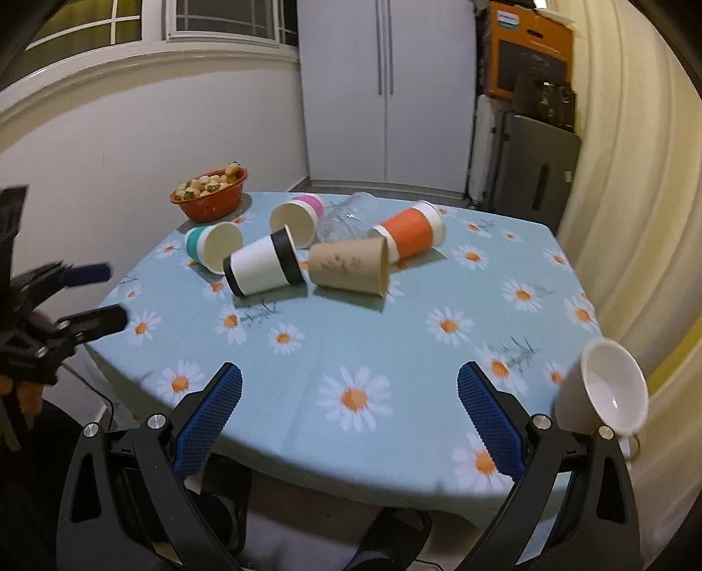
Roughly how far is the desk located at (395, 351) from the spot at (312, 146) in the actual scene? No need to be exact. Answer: 166cm
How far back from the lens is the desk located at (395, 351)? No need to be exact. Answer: 27cm
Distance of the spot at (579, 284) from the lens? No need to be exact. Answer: 32cm
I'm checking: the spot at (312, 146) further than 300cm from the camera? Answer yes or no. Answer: No
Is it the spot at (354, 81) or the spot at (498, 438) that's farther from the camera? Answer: The spot at (354, 81)
